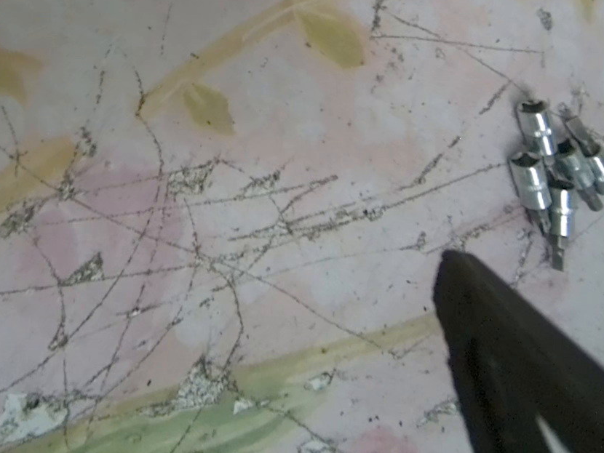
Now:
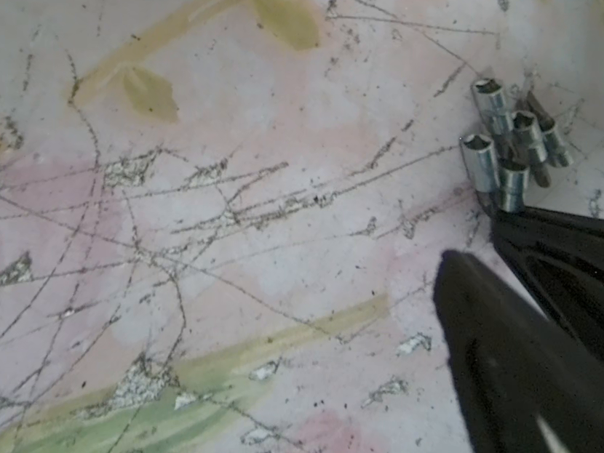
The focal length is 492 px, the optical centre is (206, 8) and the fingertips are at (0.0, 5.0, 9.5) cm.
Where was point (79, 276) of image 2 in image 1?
[145, 278]
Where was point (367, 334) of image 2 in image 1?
[420, 351]
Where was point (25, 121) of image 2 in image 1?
[97, 131]
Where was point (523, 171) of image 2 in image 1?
[573, 192]
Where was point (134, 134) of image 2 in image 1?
[194, 145]
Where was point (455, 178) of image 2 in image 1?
[504, 196]
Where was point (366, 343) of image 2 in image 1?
[419, 360]
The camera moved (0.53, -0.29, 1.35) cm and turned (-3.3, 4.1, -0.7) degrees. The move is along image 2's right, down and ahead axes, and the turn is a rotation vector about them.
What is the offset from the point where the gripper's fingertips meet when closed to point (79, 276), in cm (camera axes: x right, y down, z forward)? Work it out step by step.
Same point in image 1: (145, 278)
Lens distortion: small
With the camera's turn undone = (145, 278) rotated by (3.3, -4.1, 0.7) degrees = (108, 244)
Disparity in y = 244 - 276 = -32 px
Pixels from centre = 244 - 8 = 236 px
Depth = (focal length * move down - pixels from centre * move ahead) / disparity = (492 * (-0.29) - 236 * 1.35) / (-32) = (-142.68 - 318.6) / (-32) = -461.28 / (-32) = 14.4 cm
Right of the camera: about -3.7 cm
Down from the camera: about 7.4 cm
From the fingertips = (right, down, depth) - fingertips = (-3.7, 7.4, 14.4) - (0.0, 5.0, 9.5) = (-3.7, 2.4, 4.9) cm
Is that point where the fingertips would close? no
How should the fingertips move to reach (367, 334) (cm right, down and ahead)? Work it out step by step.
Same point in image 1: (420, 351)
Lens distortion: small
With the camera's turn undone = (420, 351) rotated by (3.3, -4.1, 0.7) degrees = (369, 304)
Disparity in y = 304 - 334 = -30 px
Pixels from centre = 304 - 8 = 296 px
Depth = (focal length * move down - pixels from centre * move ahead) / disparity = (492 * (-0.29) - 296 * 1.35) / (-30) = (-142.68 - 399.6) / (-30) = -542.28 / (-30) = 18.1 cm
Right of the camera: about 5.9 cm
Down from the camera: about 11.3 cm
From the fingertips = (right, down, depth) - fingertips = (5.9, 11.3, 18.1) - (0.0, 5.0, 9.5) = (5.9, 6.3, 8.6) cm
Is that point where the fingertips would close? no
